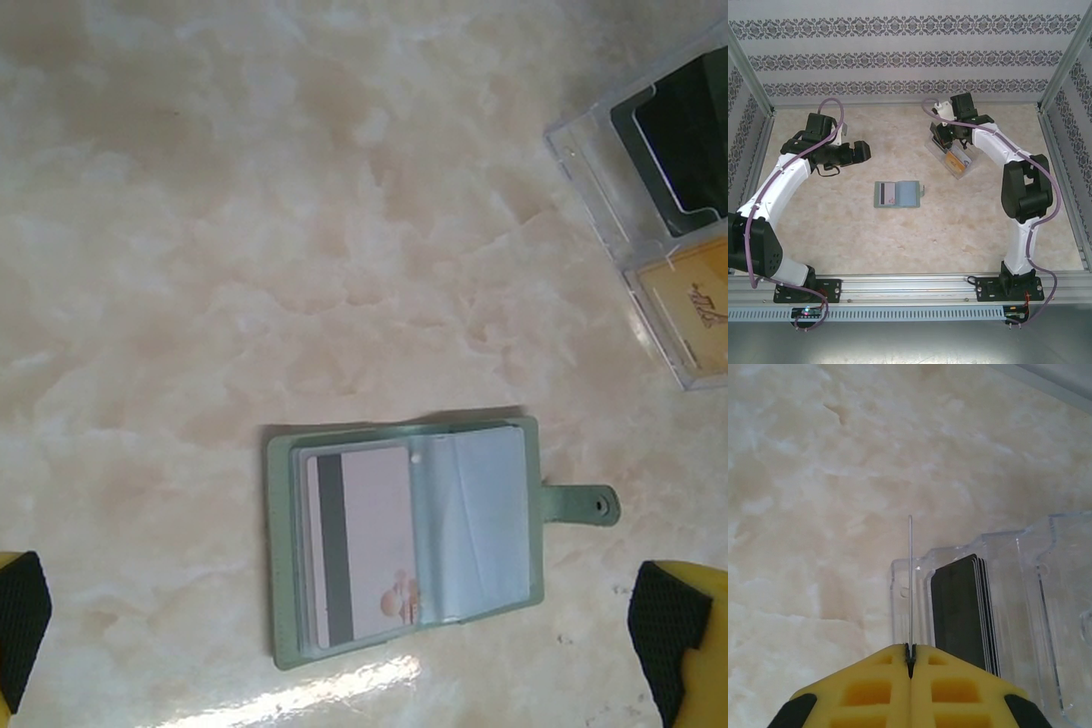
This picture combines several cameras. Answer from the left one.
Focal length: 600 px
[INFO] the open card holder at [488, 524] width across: 10.4 cm
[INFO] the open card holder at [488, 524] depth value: 31.1 cm
